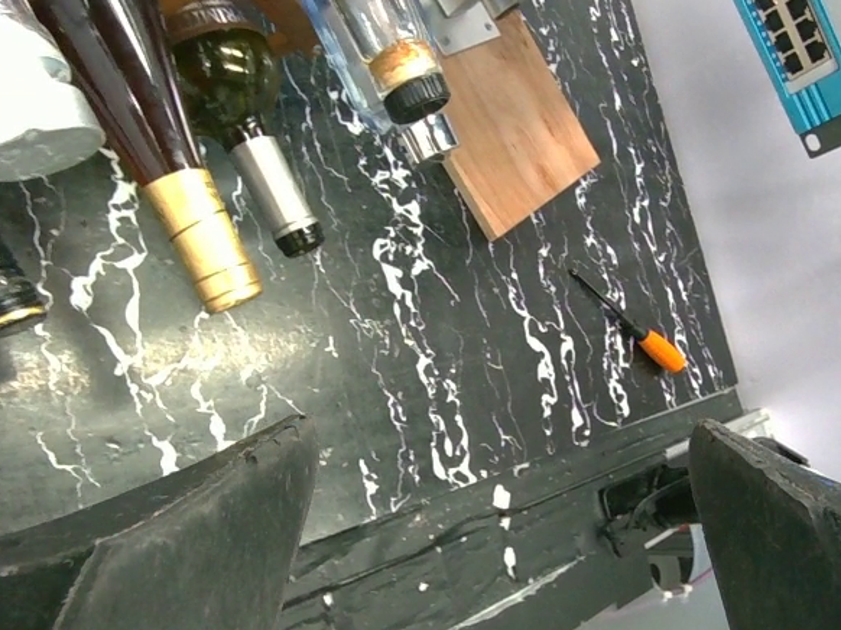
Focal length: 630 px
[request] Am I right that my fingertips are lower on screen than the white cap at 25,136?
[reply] Yes
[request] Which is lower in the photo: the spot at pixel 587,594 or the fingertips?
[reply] The spot at pixel 587,594
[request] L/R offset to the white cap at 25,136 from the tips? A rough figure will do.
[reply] Left: 5 inches
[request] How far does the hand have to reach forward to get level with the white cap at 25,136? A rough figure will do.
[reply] 2 inches
